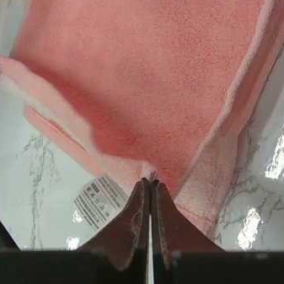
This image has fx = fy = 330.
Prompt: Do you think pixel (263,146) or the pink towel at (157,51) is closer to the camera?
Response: Pixel (263,146).

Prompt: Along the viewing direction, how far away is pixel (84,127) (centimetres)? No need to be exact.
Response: ~22 cm.

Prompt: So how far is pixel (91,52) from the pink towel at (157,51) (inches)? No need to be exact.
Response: ~3 in.

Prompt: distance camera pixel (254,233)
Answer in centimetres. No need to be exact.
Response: ~16 cm.

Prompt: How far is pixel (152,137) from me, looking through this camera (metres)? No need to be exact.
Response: ~0.20 m.

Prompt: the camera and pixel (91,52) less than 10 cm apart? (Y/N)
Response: N.

